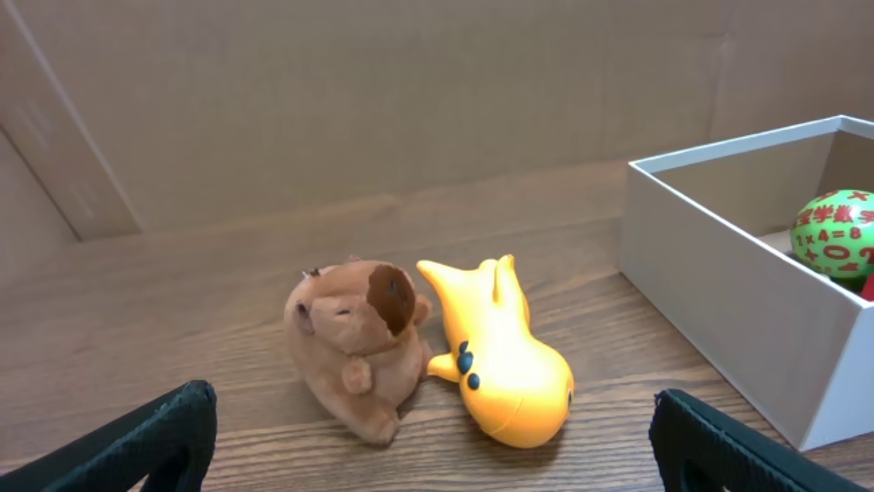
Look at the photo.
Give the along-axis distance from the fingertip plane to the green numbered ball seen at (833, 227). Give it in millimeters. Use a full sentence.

The fingertips would draw level with the green numbered ball seen at (833, 227) after a forward move of 216 mm.

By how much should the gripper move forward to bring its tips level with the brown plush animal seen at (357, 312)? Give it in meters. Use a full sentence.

The forward offset of the brown plush animal seen at (357, 312) from the gripper's fingertips along the tool axis is 0.134 m.

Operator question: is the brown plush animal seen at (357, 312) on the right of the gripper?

Nope.

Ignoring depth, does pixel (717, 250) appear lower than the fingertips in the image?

Nope.

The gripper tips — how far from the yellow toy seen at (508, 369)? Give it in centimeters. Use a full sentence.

The Euclidean distance from the gripper fingertips to the yellow toy seen at (508, 369) is 15.1 cm.

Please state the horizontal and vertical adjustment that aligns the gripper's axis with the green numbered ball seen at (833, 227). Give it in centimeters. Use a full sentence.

In the gripper's own frame, pointing the fingers straight at the green numbered ball seen at (833, 227) calls for a shift of 28.0 cm to the right and 5.2 cm down.

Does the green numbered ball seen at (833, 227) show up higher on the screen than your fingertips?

Yep.

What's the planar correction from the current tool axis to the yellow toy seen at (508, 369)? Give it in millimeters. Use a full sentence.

The alignment correction needed for the yellow toy seen at (508, 369) in the gripper's own frame is 38 mm to the right and 91 mm down.

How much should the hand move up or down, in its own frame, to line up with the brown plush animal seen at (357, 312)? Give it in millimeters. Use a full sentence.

The gripper's vertical error to the brown plush animal seen at (357, 312), expressed in its own frame, is 68 mm down.

